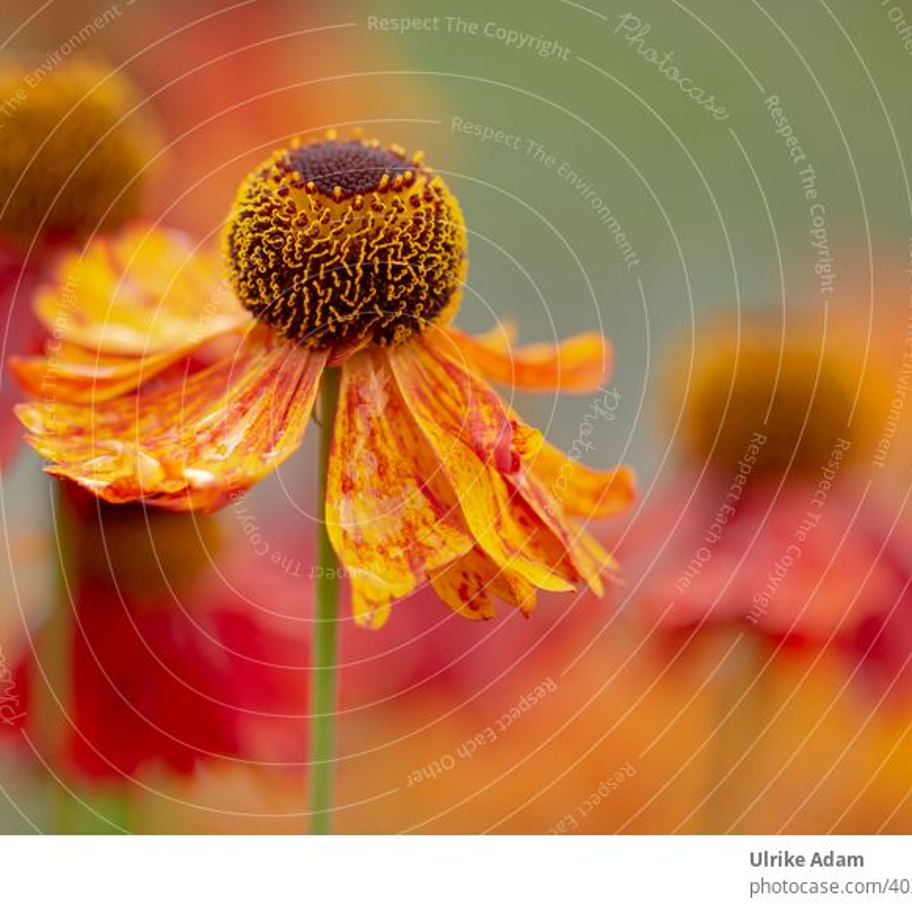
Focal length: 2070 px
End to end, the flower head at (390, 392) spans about 1.8 inches.
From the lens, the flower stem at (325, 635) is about 5.8 inches away.
